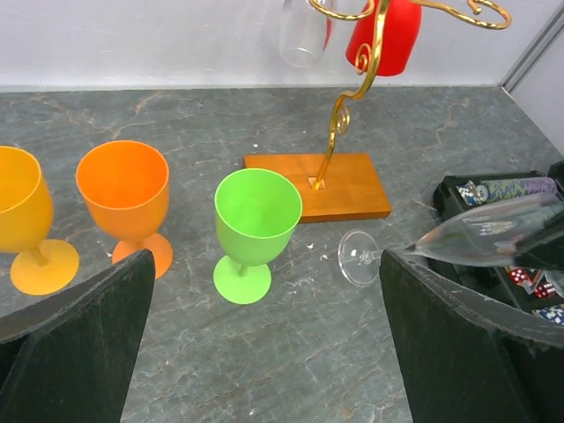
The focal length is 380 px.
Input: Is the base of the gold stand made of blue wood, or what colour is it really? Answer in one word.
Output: Brown
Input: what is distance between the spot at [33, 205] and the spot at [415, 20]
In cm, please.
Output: ~46.2 centimetres
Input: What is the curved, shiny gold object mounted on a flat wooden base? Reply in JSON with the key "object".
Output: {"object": "wine glass rack"}
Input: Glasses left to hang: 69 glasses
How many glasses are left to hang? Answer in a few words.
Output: 69 glasses
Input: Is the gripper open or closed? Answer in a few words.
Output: The gripper is open.
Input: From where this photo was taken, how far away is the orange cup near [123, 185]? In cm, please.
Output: ~40.6 centimetres
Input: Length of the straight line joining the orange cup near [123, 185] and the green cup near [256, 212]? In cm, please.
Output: ~14.7 centimetres
